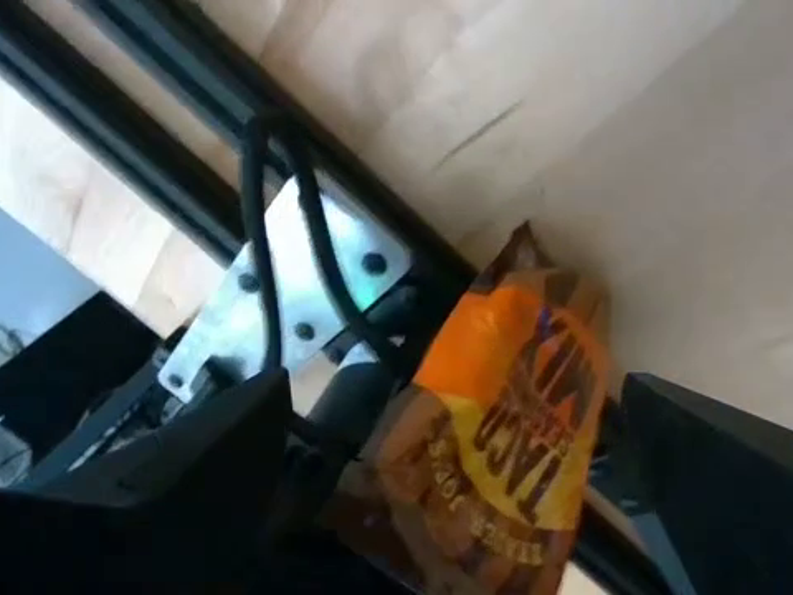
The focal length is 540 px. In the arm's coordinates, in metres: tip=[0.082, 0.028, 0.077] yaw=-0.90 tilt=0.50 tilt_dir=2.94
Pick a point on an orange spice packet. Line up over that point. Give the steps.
Orange spice packet: pixel (498, 420)
Where the gripper would land: (533, 198)
Error right in the picture ≈ 0.009 m (measured parallel to the ground, though from here the point appears left of the landing spot)
Error up in the picture ≈ -0.027 m
Picture right, in the arm's axes = (cos(yaw), sin(yaw)) = (cos(-0.90), sin(-0.90)) = (0.622, -0.783)
Picture up, in the arm's axes = (-sin(yaw), cos(yaw)) = (0.783, 0.622)
Move = error right * picture right + error up * picture up = 0.009 * (0.622, -0.783) + (-0.027) * (0.783, 0.622) = (-0.016, -0.024) m
Target = tip + move = (0.082, 0.028) + (-0.016, -0.024) = (0.066, 0.004) m
Distance to move = sqrt((-0.016)^2 + (-0.024)^2) = 0.029 m
Lined up already (within 0.02 m)? 0.029 >= 0.02, so no
